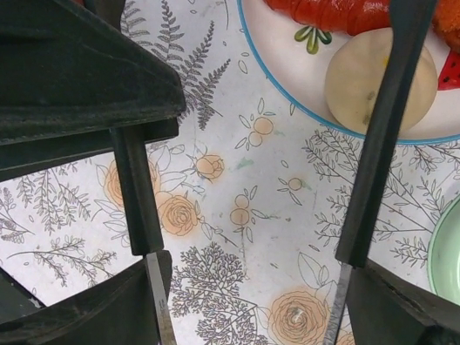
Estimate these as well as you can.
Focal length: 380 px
If the beige ball @ [360, 83] slid straight toward the gripper, which way would it move across this image, left or right?
a. left b. right
Answer: a
Camera's-eye view: which sideways move, right or left, would risk hitting the beige ball @ [360, 83]?
a. right b. left
Answer: a
